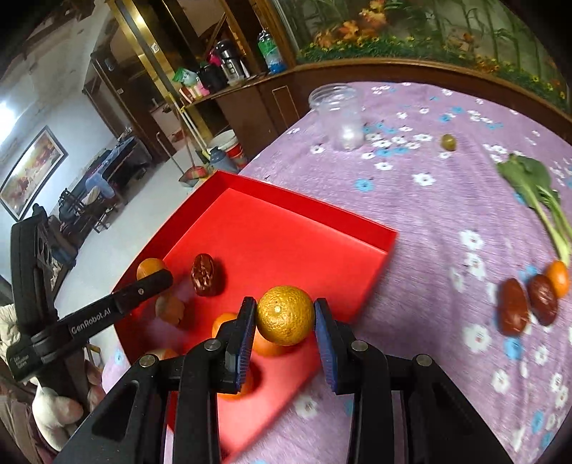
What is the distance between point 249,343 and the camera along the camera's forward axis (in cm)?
9.2

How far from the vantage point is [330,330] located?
9.0 centimetres

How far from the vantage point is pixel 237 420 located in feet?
0.432

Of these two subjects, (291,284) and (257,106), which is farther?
(257,106)

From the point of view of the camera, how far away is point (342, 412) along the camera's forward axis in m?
0.118

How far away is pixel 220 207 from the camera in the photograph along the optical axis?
276 millimetres

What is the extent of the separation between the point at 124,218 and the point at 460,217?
129.62 inches

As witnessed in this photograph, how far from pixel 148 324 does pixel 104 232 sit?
3535 mm

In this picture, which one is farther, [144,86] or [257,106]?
[144,86]

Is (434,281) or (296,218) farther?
(296,218)

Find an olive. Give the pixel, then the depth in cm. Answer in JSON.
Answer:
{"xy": [448, 142], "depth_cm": 21.2}

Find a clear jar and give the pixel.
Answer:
(340, 114)

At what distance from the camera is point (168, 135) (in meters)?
3.297

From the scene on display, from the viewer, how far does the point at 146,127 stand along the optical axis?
2565 millimetres

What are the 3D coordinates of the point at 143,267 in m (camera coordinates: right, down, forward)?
(-0.133, 0.021, 0.179)

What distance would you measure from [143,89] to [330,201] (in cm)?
481.5

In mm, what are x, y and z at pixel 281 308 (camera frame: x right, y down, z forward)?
(-1, 31, 108)

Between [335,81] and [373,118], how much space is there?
972mm

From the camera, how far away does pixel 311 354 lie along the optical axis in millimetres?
150

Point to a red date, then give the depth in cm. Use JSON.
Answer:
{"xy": [204, 273], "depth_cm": 19.4}

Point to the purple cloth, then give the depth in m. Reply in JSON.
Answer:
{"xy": [429, 213], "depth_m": 0.184}
